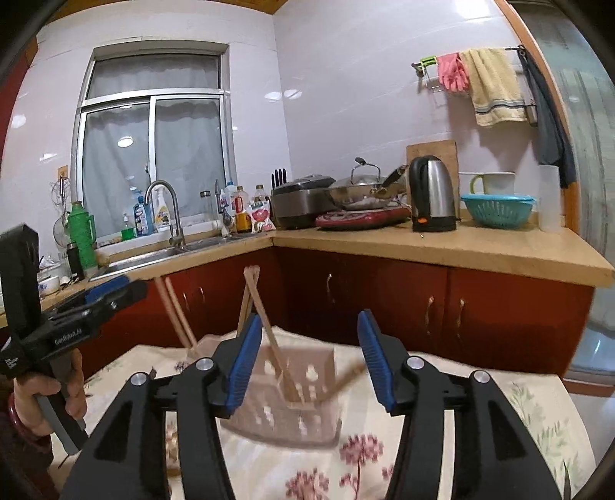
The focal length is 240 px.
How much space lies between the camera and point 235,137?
4.537 feet

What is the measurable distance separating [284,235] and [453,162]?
2.597 feet

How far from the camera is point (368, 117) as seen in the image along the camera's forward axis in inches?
42.50

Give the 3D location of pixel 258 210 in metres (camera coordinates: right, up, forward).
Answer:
(-0.272, 0.264, 1.234)

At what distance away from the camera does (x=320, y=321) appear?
874mm

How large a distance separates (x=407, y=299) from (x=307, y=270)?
40.2cm

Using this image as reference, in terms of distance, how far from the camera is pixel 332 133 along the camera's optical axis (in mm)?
1295

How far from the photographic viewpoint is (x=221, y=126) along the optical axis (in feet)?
4.681

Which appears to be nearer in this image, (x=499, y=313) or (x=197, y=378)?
(x=197, y=378)

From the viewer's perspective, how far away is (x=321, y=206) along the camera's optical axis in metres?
1.058

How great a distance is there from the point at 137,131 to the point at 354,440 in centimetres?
186.0

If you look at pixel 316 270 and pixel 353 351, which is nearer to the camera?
pixel 353 351

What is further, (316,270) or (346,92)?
(346,92)

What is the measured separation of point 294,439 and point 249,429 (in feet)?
0.218

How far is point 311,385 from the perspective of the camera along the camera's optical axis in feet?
0.882

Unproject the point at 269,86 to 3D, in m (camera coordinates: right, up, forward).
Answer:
(-0.311, 1.347, 1.465)

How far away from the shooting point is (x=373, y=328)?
0.341 feet

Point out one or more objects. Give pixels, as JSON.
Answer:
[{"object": "floral cloth", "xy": [448, 455]}]
